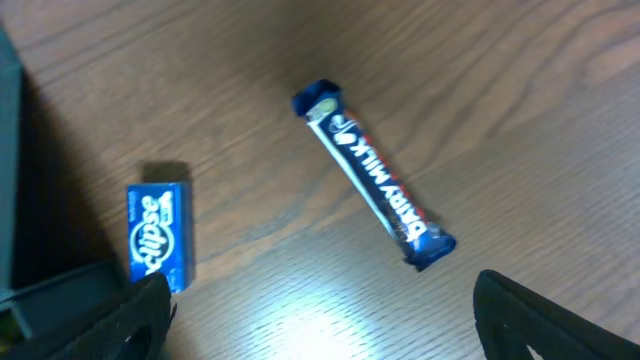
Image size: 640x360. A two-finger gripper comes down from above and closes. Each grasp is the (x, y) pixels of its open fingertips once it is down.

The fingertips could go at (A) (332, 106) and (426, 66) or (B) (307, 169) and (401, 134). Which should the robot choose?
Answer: B

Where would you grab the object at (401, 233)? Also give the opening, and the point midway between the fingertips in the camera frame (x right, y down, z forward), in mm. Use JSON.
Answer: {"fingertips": [[345, 192], [394, 156]], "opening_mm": 43, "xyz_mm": [38, -3, 232]}

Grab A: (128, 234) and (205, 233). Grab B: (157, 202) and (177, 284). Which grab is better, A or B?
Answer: A

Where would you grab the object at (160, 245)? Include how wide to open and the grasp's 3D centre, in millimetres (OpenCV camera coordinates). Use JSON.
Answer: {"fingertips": [[119, 195], [215, 215]], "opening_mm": 75, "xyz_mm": [-112, 20, 242]}

